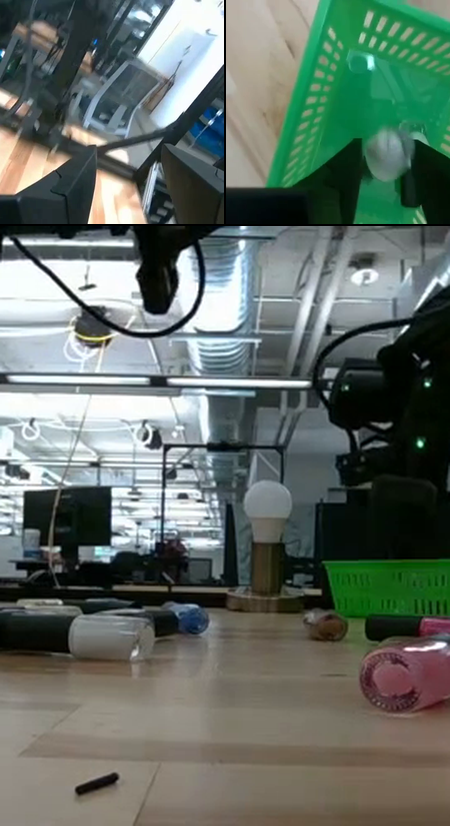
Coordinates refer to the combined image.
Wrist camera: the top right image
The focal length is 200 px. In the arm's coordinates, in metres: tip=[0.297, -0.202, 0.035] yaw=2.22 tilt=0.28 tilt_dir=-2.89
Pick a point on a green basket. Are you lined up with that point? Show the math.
Green basket: at (318, 106)
Where the gripper would land: (386, 146)
Offset right in the image ≈ -0.038 m
Offset up in the image ≈ 0.021 m
Image right, in the arm's axes = (cos(yaw), sin(yaw)) = (cos(2.22), sin(2.22)) = (-0.605, 0.797)
Image up, in the arm's axes = (-sin(yaw), cos(yaw)) = (-0.797, -0.605)
Move = offset right × image right + offset up × image up = -0.038 × (-0.605, 0.797) + 0.021 × (-0.797, -0.605) = (0.006, -0.043) m
New position = tip + move = (0.297, -0.202) + (0.006, -0.043) = (0.303, -0.245) m
Distance to move = √(0.006² + (-0.043)²) = 0.043 m
Lined up (within 0.02 m)? 0.043 ≥ 0.02, so no
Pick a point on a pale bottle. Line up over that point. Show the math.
Pale bottle: at (386, 156)
Where the gripper would land: (386, 146)
Offset right in the image ≈ -0.002 m
Offset up in the image ≈ -0.001 m
Image right, in the arm's axes = (cos(yaw), sin(yaw)) = (cos(2.22), sin(2.22)) = (-0.605, 0.797)
Image up, in the arm's axes = (-sin(yaw), cos(yaw)) = (-0.797, -0.605)
Move = offset right × image right + offset up × image up = -0.002 × (-0.605, 0.797) + (-0.001) × (-0.797, -0.605) = (0.002, -0.001) m
New position = tip + move = (0.297, -0.202) + (0.002, -0.001) = (0.299, -0.203) m
Distance to move = √(0.002² + (-0.001)²) = 0.002 m
Lined up before moving (within 0.02 m)? 0.002 < 0.02, so yes
